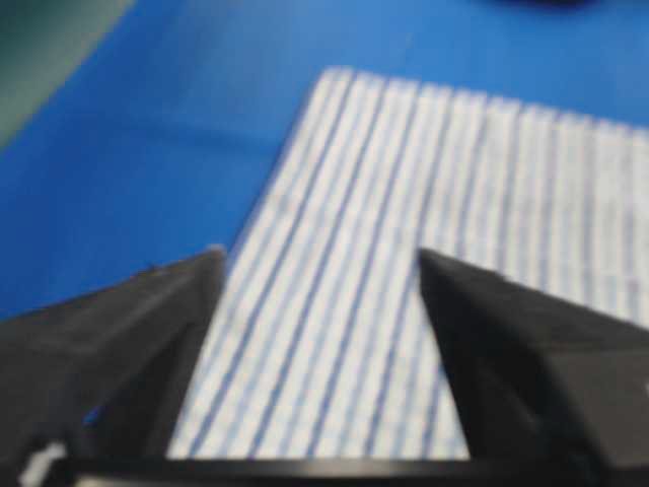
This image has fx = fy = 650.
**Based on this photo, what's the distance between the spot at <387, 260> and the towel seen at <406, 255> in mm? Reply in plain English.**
Straight line: 12 mm.

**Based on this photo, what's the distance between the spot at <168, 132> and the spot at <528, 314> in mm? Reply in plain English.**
Straight line: 417 mm.

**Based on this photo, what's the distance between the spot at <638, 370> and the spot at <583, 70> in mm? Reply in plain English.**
Straight line: 511 mm.

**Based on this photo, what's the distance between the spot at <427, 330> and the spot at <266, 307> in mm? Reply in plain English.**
Straight line: 97 mm.

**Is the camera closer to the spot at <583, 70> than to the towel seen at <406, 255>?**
No.

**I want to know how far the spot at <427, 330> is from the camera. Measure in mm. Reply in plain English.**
The camera is 373 mm from the spot at <427, 330>.

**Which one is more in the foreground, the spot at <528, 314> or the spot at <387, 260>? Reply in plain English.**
The spot at <528, 314> is in front.

